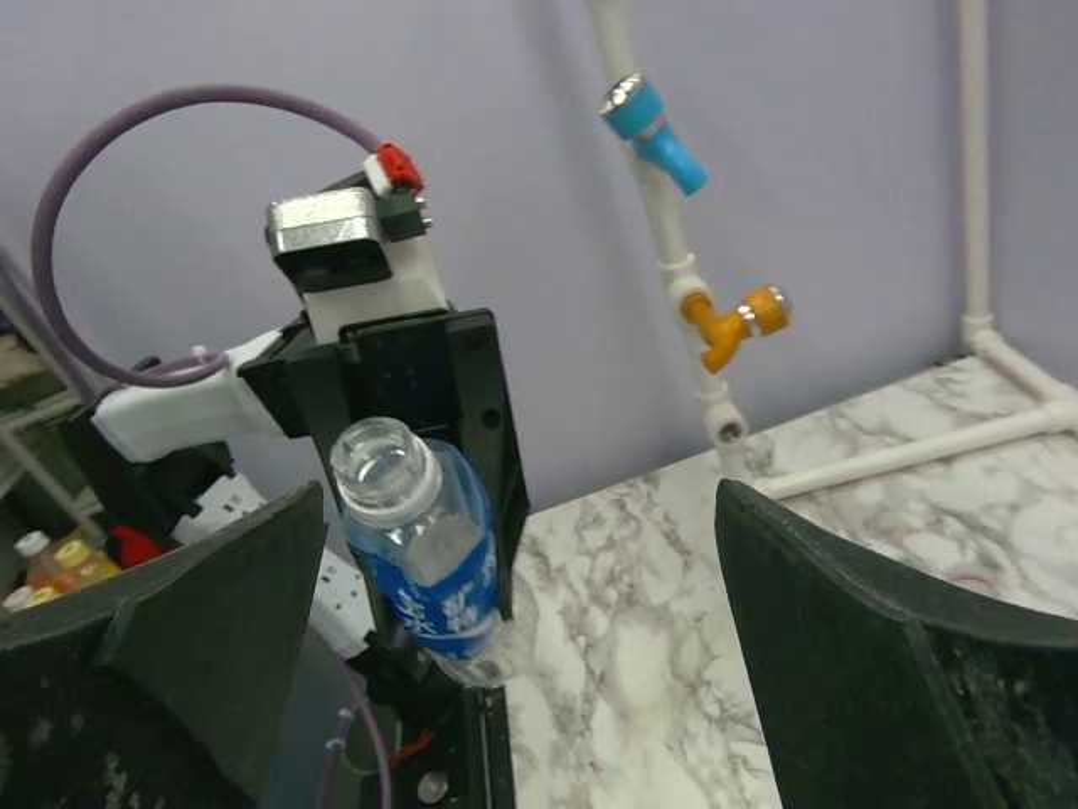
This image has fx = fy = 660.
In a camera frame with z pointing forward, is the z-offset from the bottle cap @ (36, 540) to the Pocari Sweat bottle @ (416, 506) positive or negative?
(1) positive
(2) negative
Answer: (2)
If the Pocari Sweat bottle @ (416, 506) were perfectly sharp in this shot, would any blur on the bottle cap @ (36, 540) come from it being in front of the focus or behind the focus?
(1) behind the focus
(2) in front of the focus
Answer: (1)
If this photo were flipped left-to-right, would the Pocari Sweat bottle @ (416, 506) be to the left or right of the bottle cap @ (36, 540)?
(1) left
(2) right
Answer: (1)
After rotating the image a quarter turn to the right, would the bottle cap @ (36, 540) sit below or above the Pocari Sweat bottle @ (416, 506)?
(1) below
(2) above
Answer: (2)
